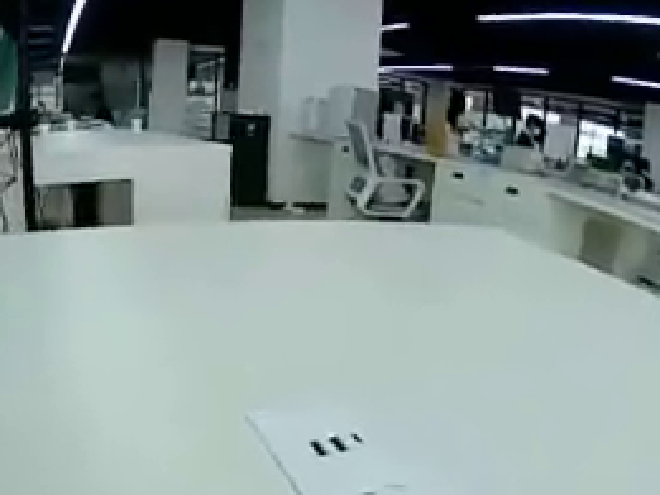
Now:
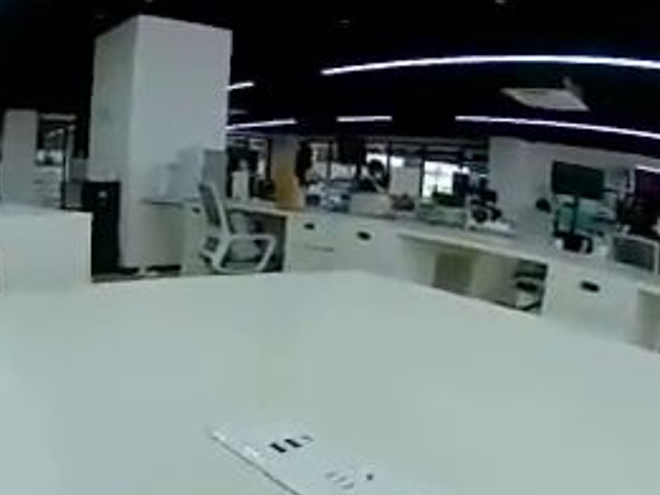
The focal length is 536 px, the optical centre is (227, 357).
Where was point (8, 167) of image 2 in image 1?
[159, 96]
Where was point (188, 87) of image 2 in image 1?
[340, 25]
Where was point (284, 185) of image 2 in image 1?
[436, 131]
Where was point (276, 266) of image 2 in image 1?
[423, 213]
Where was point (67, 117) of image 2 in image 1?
[217, 49]
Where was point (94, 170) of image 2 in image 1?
[244, 103]
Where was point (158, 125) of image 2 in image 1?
[308, 61]
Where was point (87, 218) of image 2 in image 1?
[227, 151]
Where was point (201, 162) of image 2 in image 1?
[351, 102]
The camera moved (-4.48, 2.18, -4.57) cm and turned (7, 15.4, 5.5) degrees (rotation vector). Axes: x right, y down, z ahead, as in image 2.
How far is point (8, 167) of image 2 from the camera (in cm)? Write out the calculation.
In image 1: (159, 96)
Lens distortion: too large to triangulate
Estimated depth ≈ 493.6 cm
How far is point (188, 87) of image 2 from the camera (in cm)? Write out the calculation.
In image 1: (340, 25)
Lens distortion: too large to triangulate
Estimated depth ≈ 464.2 cm
